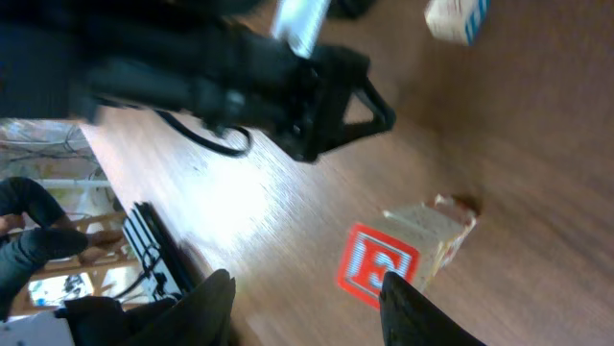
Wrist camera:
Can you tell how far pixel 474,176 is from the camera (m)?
It's about 0.237 metres away.
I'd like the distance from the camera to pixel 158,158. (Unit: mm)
492 millimetres or so.
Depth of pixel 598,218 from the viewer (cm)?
It's about 19.6 centimetres away.
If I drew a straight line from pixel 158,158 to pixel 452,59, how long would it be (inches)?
Approximately 17.0 inches.
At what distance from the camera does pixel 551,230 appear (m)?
That's 0.209 metres.
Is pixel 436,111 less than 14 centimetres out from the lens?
no
